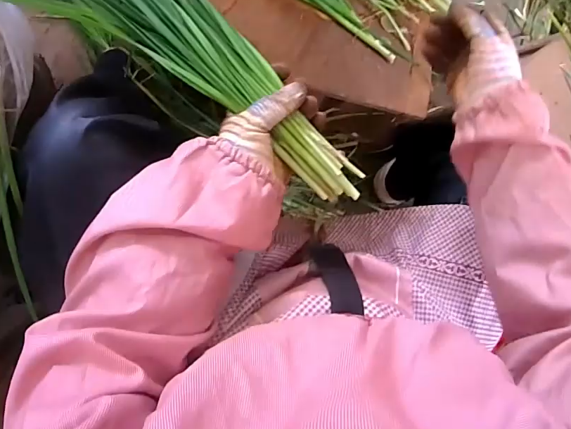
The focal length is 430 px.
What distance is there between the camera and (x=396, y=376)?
0.812 feet

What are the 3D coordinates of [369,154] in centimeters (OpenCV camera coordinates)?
(17.5, -12.4, 88.4)

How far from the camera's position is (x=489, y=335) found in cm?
45.0

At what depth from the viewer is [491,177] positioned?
0.337 m

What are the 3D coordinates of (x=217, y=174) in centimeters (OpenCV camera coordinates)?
(-5.4, -3.1, 33.7)

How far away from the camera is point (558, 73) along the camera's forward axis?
19.70 inches

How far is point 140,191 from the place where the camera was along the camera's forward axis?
0.322m

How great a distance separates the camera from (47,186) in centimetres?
31.0

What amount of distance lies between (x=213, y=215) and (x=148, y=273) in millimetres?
66

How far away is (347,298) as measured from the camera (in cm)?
38.0

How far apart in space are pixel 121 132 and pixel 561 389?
0.383 meters

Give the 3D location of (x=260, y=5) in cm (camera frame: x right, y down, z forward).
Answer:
(-2.8, -22.9, 43.6)

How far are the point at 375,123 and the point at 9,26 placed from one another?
2.316ft

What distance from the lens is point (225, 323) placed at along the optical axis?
0.389 metres

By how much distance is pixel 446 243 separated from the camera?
1.561ft

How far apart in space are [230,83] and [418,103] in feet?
0.795
